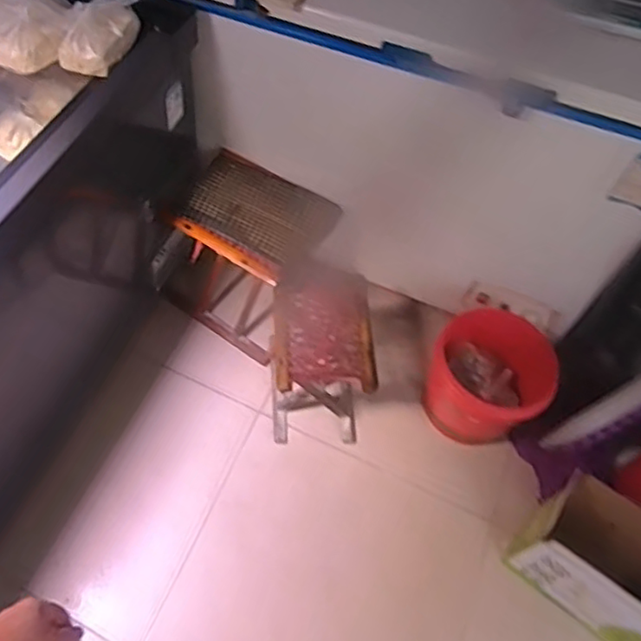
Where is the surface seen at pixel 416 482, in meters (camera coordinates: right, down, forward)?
(0.234, 0.405, 1.752)

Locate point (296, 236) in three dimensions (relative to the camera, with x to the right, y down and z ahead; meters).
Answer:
(-0.064, -0.211, 1.565)

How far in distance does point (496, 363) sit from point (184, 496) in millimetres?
877

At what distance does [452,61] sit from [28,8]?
82.6cm

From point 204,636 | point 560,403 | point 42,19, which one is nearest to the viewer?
point 42,19

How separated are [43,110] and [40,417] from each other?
0.81 meters

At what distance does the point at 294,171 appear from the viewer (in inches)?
66.48

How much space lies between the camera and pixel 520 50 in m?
1.22

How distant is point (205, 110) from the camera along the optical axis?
1.55 meters

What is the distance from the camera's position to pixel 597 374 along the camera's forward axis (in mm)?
1869

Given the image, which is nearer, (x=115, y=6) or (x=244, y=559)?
(x=115, y=6)

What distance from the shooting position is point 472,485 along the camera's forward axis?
1.78m

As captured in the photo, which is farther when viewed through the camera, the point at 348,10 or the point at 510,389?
the point at 510,389

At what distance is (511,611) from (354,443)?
0.51 m

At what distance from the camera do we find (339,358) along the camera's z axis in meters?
1.53

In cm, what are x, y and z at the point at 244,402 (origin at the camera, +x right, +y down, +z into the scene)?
(-21.3, 21.3, 175.9)

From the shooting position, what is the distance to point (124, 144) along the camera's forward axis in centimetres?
125.9

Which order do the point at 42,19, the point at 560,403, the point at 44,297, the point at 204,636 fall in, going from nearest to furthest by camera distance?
1. the point at 42,19
2. the point at 204,636
3. the point at 44,297
4. the point at 560,403

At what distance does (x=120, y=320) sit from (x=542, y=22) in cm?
122.7

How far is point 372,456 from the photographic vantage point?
1.76 metres

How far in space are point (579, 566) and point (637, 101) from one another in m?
0.97

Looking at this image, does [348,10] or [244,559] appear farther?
[244,559]

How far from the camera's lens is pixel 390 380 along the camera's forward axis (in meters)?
1.91
